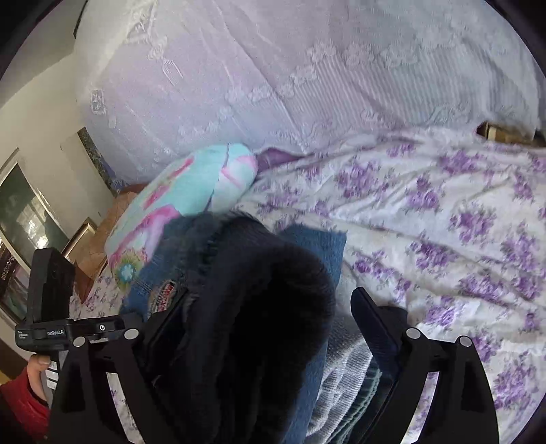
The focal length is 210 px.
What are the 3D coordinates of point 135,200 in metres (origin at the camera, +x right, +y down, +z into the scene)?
(-0.468, -0.110, 0.600)

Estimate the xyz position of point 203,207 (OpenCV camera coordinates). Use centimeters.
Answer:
(-14.0, -5.2, 40.7)

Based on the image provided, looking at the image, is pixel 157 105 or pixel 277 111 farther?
pixel 157 105

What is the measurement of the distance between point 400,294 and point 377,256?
2.36 inches

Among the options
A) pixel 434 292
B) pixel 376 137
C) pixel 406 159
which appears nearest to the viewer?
pixel 434 292

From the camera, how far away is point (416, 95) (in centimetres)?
18.4

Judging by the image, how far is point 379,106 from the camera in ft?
0.78

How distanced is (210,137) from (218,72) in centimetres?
19.7

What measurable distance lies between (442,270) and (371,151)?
0.646ft

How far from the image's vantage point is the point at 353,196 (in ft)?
0.95

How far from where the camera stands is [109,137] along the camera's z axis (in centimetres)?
65.8

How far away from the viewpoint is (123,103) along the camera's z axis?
19.01 inches

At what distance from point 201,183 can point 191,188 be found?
0.075 feet

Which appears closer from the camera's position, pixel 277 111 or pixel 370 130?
pixel 370 130

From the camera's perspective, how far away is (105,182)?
133.7cm

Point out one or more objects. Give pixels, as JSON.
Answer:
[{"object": "jeans", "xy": [317, 246]}, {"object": "purple-flowered bedsheet", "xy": [460, 222]}, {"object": "white lace-covered headboard", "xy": [307, 68]}]

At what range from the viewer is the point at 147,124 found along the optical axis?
0.54m

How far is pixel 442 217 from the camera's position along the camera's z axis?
19.3cm
